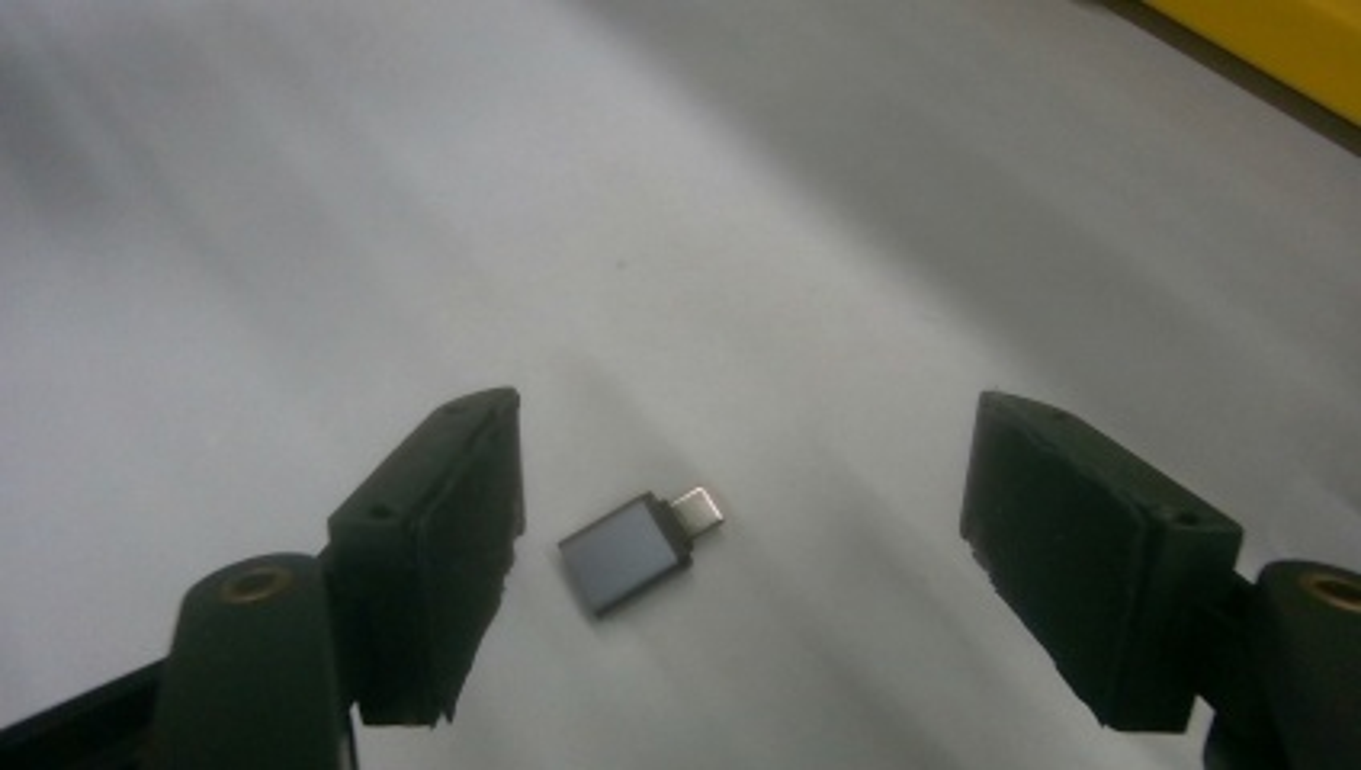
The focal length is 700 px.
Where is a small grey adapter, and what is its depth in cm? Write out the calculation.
Location: (630, 550)
Edges: (573, 582), (713, 502)
Size in the image = sqrt((713 - 573)**2 + (582 - 502)**2) = 161 px
Actual size ~ 2.8 cm
Depth = focal length * actual size / size in the image = 700 * 2.8 / 161 = 12.2 cm
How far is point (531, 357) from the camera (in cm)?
13.7
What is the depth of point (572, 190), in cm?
15.3
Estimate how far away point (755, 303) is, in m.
0.142
